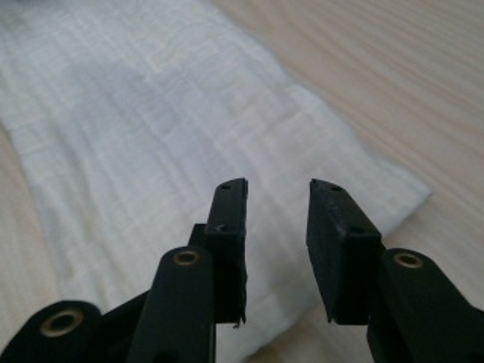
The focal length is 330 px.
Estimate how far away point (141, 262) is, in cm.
14.0
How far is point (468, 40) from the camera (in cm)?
19.0
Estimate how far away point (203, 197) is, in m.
0.152
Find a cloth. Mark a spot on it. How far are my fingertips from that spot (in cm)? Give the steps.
Where the fingertips would meet: at (270, 200), depth ≈ 11.2 cm
Cloth: at (153, 123), depth ≈ 17.5 cm
Forward = object depth - fingertip depth = 17.5 - 11.2 = 6.3 cm
Right of the fingertips ≈ -5.7 cm
Down from the fingertips ≈ -3.7 cm
Straight-line distance = √(forward² + right² + down²) = √(6.3² + (-5.7)² + (-3.7)²) = 9.3 cm
